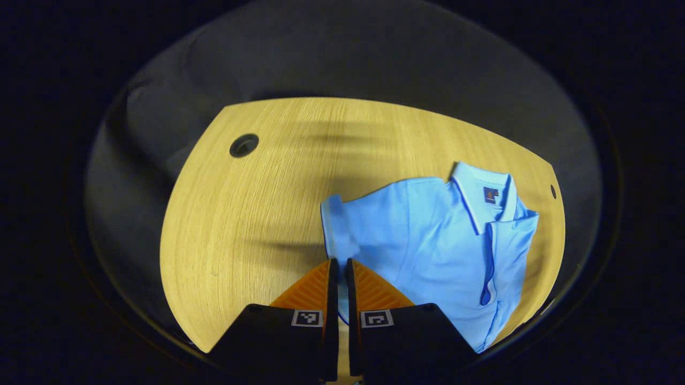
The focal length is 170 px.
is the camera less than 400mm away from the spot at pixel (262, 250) Yes
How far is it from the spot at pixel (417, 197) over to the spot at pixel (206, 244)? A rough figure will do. 307mm
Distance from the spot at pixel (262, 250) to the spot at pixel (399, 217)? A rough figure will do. 174mm
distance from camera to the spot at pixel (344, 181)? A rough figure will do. 220mm
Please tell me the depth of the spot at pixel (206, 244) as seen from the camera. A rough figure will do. 182mm
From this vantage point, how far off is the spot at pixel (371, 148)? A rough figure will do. 239mm
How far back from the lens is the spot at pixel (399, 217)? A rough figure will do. 199mm
